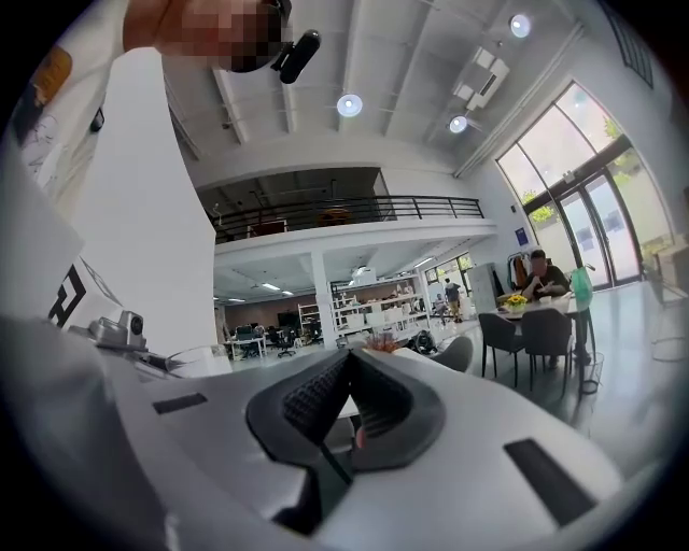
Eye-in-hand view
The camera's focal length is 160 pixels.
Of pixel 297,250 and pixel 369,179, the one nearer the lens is pixel 297,250.
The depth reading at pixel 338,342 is 2.74 m.
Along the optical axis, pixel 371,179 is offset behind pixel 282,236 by 2.41 m.
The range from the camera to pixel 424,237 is 3.51 m.
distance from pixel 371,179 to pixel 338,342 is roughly 5.52 m
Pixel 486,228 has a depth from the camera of 3.81 m.
